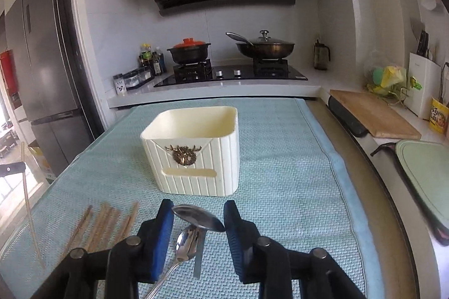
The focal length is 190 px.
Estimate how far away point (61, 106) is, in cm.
94.0
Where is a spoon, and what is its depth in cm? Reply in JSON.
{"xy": [201, 220], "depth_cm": 13.4}
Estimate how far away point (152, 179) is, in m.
0.412
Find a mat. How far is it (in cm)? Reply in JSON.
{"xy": [279, 187], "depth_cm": 33.5}
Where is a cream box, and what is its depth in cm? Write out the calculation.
Pixel: (198, 156)
Endpoints: (146, 154), (239, 150)
Apparent size = √((239 - 146)² + (154 - 150)²) = 93 px
True size ≈ 15.4 cm
Depth = focal length · true size / apparent size = 190 · 15.4 / 93 = 31.5 cm
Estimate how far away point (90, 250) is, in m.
0.264
